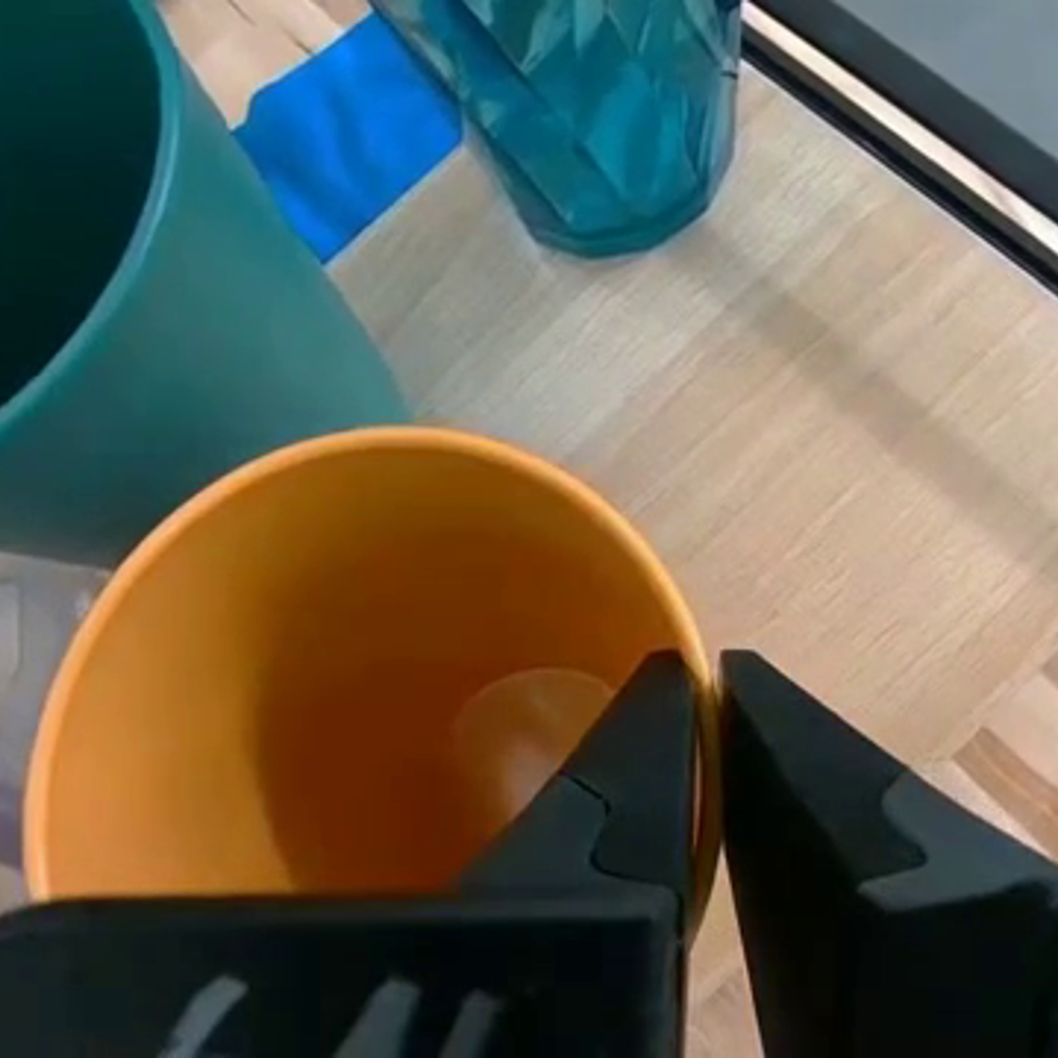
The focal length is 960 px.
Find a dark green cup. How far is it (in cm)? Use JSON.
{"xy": [10, 321], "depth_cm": 17.4}
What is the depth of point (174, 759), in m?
0.115
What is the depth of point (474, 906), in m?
0.035
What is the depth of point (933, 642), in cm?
20.5
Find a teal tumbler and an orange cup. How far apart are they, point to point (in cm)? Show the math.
Teal tumbler: at (586, 77), depth ≈ 17.7 cm
Orange cup: at (362, 636), depth ≈ 14.0 cm
Offset across the image ≈ 10.5 cm
Depth offset = 17.7 - 14.0 = 3.7 cm
Distance = √(offset across the image² + depth offset²) = √(10.5² + 3.7²) = 11.1 cm
